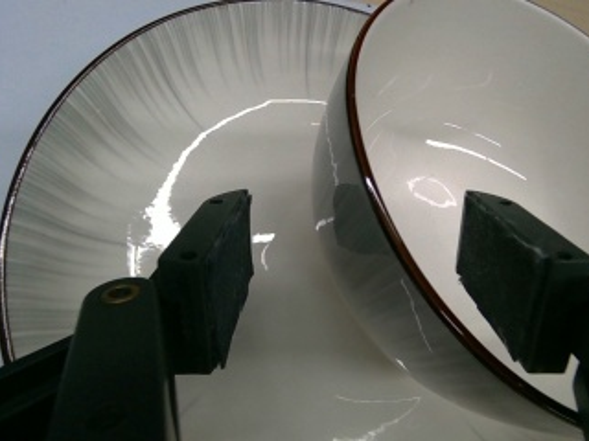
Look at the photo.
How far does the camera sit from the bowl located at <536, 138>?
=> 128mm
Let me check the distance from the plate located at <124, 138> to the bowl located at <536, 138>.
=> 132mm
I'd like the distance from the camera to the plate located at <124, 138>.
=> 122mm
